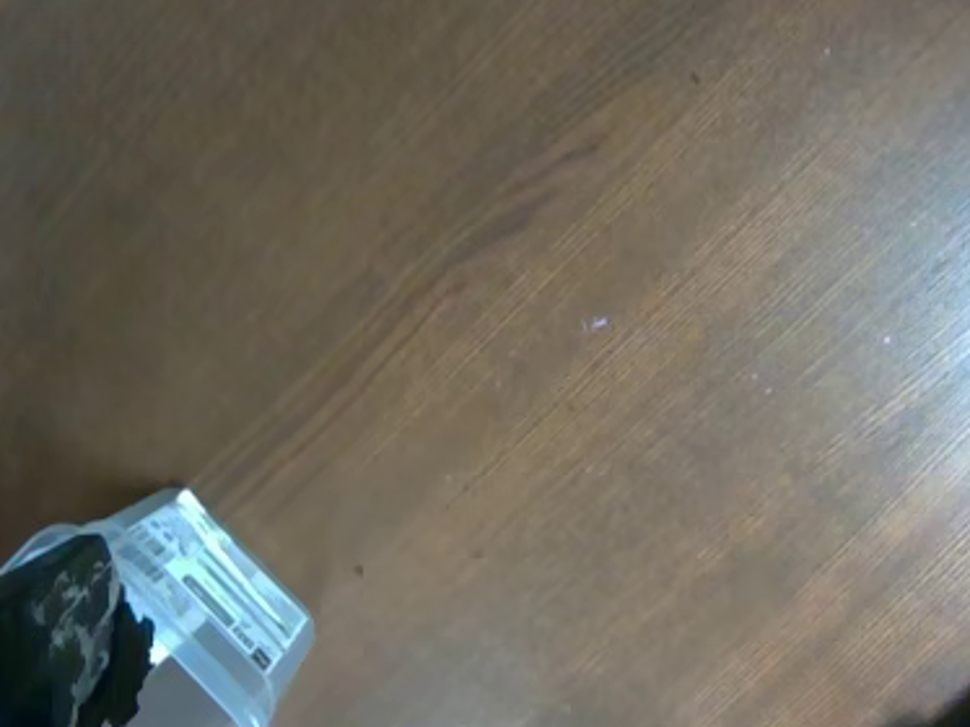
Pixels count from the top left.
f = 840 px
Q1. in gripper frame, up/down to the container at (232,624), in m? Just the number. Use signs: + is down.
A1. 0.230

Q2. What's the left-right separation from the fingertips to the container, in m? Just the number. Use signs: + is right.
A2. -0.133

